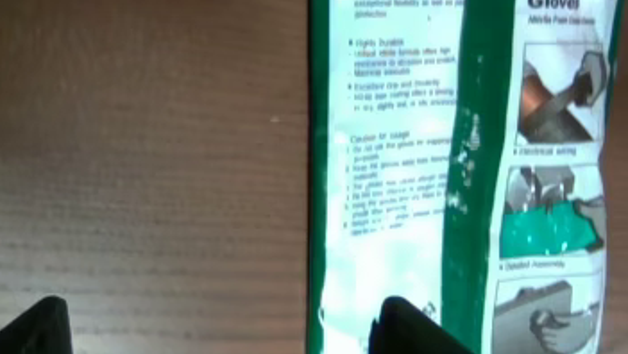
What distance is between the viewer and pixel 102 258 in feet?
0.610

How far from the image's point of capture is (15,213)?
169mm

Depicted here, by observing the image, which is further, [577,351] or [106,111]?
[577,351]

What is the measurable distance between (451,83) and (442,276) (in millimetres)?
80

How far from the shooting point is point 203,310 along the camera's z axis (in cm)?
20.9

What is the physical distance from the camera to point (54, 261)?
0.178 meters

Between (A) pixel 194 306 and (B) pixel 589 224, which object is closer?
(A) pixel 194 306

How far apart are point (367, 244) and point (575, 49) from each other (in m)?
0.124

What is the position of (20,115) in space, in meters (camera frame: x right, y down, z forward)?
(-0.088, -0.018, 0.163)

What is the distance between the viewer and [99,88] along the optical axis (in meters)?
0.173

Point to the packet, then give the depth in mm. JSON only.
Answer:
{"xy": [464, 104], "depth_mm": 242}

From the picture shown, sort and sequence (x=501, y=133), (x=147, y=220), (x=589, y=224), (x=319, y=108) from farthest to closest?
(x=589, y=224)
(x=501, y=133)
(x=319, y=108)
(x=147, y=220)

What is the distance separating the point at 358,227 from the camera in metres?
0.231

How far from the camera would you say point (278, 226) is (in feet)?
0.709

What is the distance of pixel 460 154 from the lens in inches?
9.71

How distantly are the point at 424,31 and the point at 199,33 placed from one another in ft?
0.291

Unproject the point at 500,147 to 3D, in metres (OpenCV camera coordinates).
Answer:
(0.075, -0.013, 0.255)

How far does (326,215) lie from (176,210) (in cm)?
5.8
